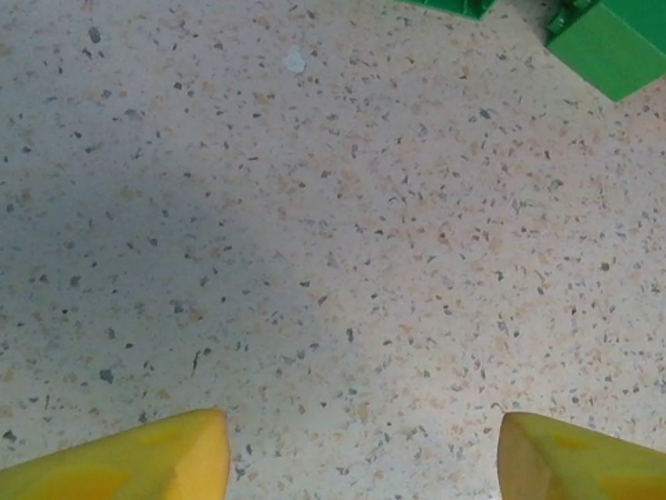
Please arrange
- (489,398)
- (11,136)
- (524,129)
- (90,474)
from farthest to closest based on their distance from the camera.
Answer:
(524,129) > (489,398) > (11,136) > (90,474)

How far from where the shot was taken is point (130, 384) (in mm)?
157

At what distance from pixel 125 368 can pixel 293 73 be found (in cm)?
10.9

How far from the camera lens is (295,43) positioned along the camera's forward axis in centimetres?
18.6

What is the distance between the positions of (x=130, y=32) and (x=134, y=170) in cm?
4.6

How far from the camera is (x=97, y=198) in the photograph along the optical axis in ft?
0.535

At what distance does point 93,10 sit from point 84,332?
10.1 cm

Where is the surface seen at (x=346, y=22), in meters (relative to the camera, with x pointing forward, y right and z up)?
(0.192, 0.005, 0.082)

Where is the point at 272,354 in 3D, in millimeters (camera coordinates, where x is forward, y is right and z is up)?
(167, -18, -32)

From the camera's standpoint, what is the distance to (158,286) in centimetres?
16.3

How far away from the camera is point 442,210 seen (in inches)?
7.43

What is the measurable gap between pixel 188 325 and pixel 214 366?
1.5 centimetres

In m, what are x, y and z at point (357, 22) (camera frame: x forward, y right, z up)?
(0.193, 0.009, 0.082)

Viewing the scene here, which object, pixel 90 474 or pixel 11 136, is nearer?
pixel 90 474

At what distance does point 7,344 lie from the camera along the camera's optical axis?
5.97 inches

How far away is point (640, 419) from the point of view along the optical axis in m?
0.194

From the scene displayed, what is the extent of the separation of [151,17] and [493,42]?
0.412 ft

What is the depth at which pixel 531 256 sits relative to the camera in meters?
0.194

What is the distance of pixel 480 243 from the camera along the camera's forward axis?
0.623 ft

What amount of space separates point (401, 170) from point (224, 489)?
12.4cm

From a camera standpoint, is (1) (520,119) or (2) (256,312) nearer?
(2) (256,312)

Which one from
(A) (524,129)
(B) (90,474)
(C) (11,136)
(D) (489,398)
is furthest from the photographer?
(A) (524,129)
